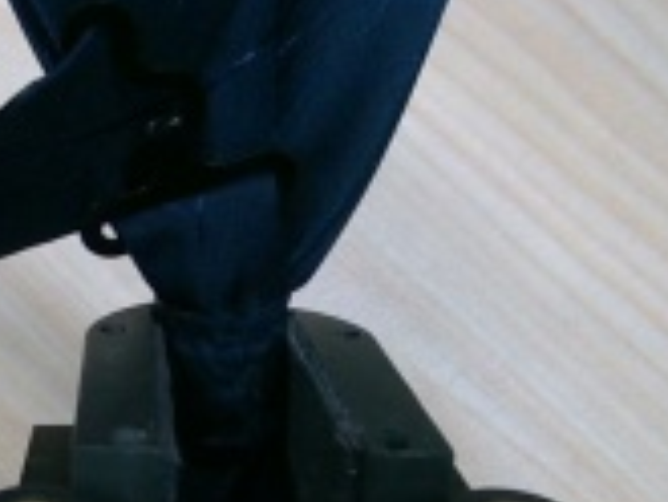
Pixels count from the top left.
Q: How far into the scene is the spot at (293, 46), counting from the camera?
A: 9.1 centimeters
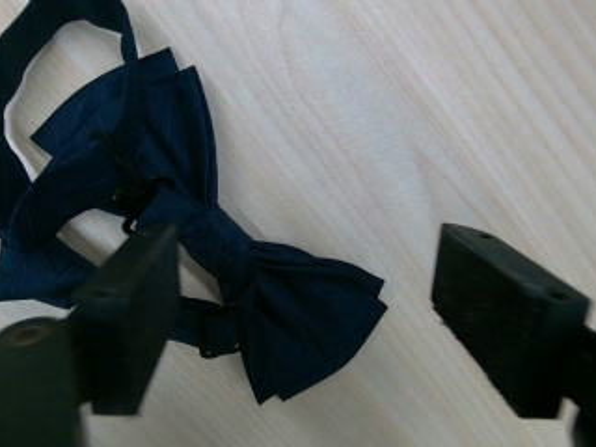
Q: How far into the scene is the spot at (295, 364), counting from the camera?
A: 13.4 centimeters
